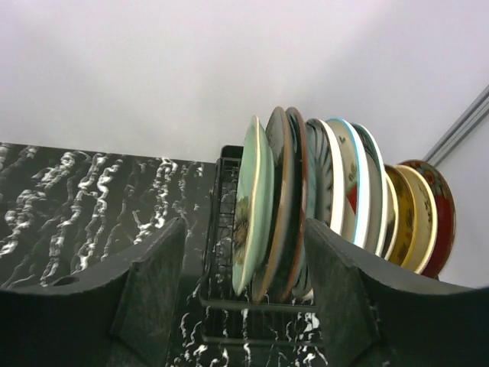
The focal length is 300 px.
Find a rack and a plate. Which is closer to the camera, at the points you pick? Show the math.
Rack: at (233, 320), depth ≈ 54.3 cm
Plate: at (255, 179), depth ≈ 26.4 cm
Comparison: 26.4 < 54.3
Closer: plate
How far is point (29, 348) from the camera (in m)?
0.048
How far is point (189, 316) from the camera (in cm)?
53.9
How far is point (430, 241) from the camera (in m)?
0.299
